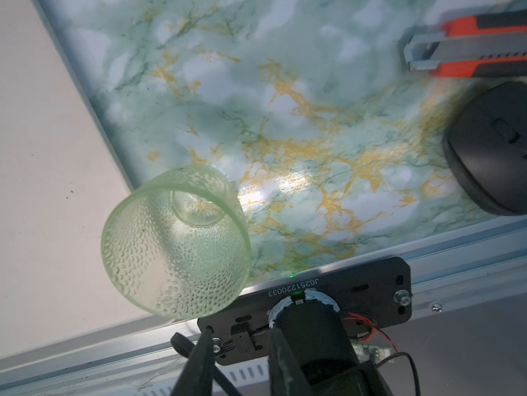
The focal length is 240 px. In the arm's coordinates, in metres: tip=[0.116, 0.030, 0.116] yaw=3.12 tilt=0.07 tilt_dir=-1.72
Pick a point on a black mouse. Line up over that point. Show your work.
Black mouse: pixel (503, 138)
Where the gripper would land: (235, 218)
Gap right in the picture ≈ 0.171 m
Gap up in the picture ≈ 0.063 m
Picture right, in the arm's axes = (cos(yaw), sin(yaw)) = (cos(3.12), sin(3.12)) = (-1.000, 0.022)
Picture up, in the arm's axes = (-sin(yaw), cos(yaw)) = (-0.022, -1.000)
Move = gap right * picture right + gap up * picture up = 0.171 * (-1.000, 0.022) + 0.063 * (-0.022, -1.000) = (-0.172, -0.059) m
Target = tip + move = (0.116, 0.030) + (-0.172, -0.059) = (-0.056, -0.029) m
Distance to move = sqrt((-0.172)^2 + (-0.059)^2) = 0.182 m
Lined up to begin with (within 0.02 m)? 0.182 >= 0.02, so no
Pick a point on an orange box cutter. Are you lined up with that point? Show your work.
Orange box cutter: pixel (508, 43)
Where the gripper would land: (235, 218)
Gap right in the picture ≈ 0.161 m
Gap up in the picture ≈ 0.113 m
Picture right, in the arm's axes = (cos(yaw), sin(yaw)) = (cos(3.12), sin(3.12)) = (-1.000, 0.022)
Picture up, in the arm's axes = (-sin(yaw), cos(yaw)) = (-0.022, -1.000)
Move = gap right * picture right + gap up * picture up = 0.161 * (-1.000, 0.022) + 0.113 * (-0.022, -1.000) = (-0.163, -0.109) m
Target = tip + move = (0.116, 0.030) + (-0.163, -0.109) = (-0.047, -0.079) m
Distance to move = sqrt((-0.163)^2 + (-0.109)^2) = 0.196 m
Lined up (within 0.02 m)? 0.196 >= 0.02, so no
